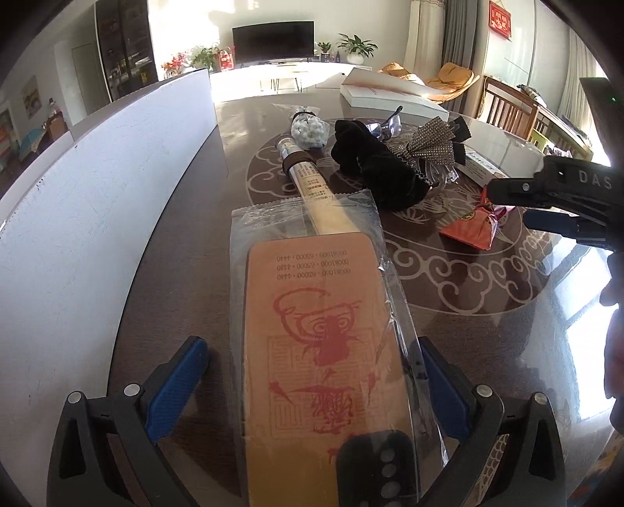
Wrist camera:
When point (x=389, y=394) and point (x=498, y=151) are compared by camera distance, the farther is point (x=498, y=151).
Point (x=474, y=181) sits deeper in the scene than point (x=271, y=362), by 13.8 cm.
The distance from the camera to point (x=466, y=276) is 14.2 cm.
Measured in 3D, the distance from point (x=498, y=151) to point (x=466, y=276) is 37.6 cm.
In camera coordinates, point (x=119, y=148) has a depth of 11.2 cm.
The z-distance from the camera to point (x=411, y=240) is 16.1 cm.
